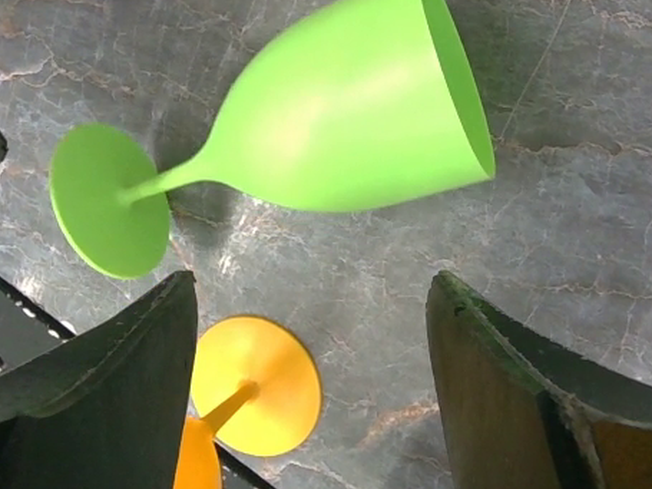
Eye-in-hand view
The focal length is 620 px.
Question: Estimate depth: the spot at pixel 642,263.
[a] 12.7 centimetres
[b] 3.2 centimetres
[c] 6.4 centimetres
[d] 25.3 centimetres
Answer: d

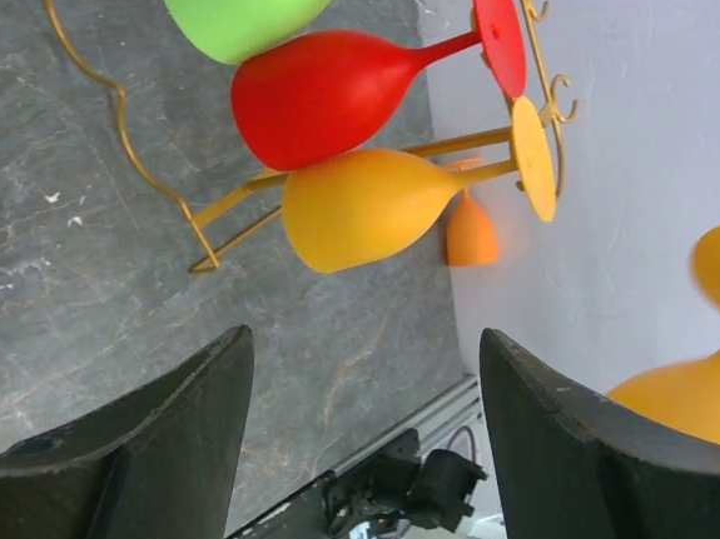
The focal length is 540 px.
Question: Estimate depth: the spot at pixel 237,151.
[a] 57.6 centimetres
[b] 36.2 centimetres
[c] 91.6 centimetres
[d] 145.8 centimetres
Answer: a

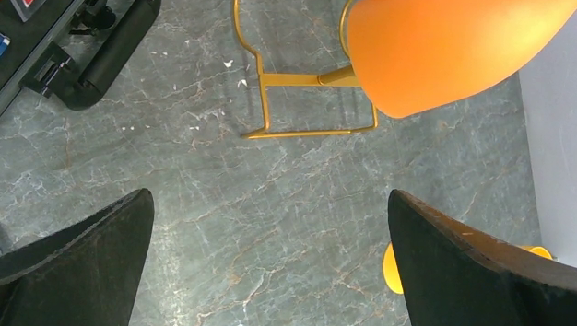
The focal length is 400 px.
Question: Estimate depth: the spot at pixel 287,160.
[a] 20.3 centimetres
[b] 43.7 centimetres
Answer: b

